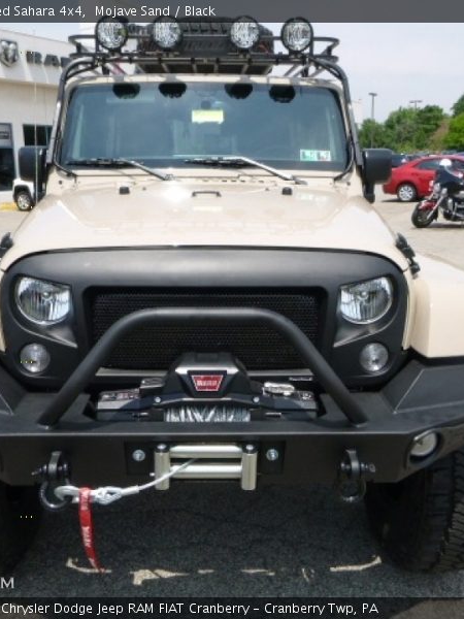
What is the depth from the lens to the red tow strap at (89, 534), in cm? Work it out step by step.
Opposite edges: (83, 487), (93, 568)
True size parallel to the image plane ≈ 26.1 cm
Size in the image = sqrt((93 - 83)^2 + (568 - 487)^2) = 82 px
Focal length ≈ 650 px
Depth = focal length * true size / size in the image = 650 * 26.1 / 82 = 206.9 cm
